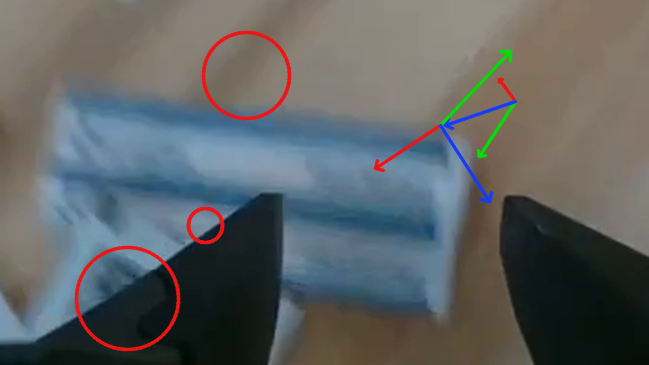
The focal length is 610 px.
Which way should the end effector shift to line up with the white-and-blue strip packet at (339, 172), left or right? left
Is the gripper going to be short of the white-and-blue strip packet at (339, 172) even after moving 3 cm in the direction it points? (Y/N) N
